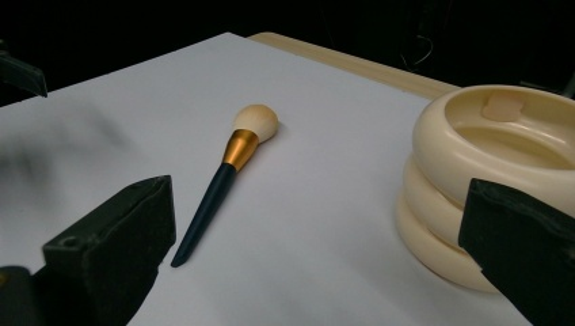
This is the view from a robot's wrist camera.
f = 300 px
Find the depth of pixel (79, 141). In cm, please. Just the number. 34.8
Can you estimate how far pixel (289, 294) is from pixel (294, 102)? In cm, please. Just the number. 24.7
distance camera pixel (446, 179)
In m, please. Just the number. 0.153
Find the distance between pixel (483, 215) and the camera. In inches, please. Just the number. 3.0
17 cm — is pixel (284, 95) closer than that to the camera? no
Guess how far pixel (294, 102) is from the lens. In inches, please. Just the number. 14.9
